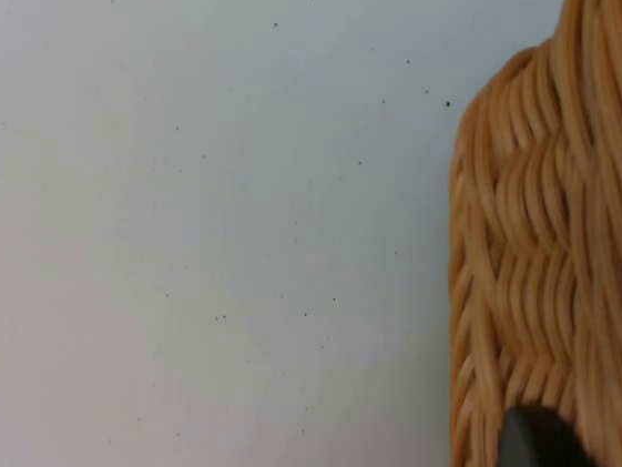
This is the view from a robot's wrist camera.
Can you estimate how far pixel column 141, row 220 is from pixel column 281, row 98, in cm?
Approximately 7.2 cm.

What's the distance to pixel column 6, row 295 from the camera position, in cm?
19.6 cm or so.

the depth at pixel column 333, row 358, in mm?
I'd estimate 244 mm.

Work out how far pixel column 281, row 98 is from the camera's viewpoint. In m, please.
Roughly 0.254 m from the viewpoint.

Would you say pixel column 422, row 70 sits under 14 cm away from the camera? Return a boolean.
False

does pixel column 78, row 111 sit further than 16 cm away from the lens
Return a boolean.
True

